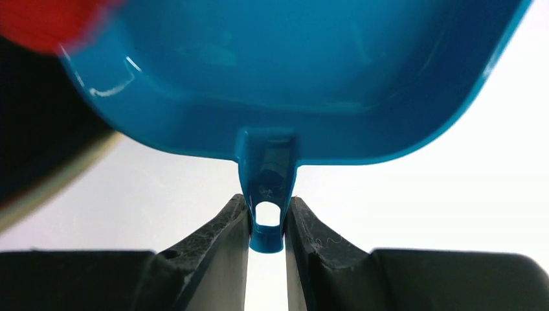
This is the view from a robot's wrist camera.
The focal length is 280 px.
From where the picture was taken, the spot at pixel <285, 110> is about 11.2 cm away.
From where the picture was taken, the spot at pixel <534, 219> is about 28.0 cm away.
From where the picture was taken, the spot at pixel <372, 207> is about 28.8 cm away.
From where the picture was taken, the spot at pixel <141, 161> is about 29.1 cm away.
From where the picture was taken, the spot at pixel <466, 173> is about 27.2 cm away.
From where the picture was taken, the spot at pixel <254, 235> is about 12.8 cm away.
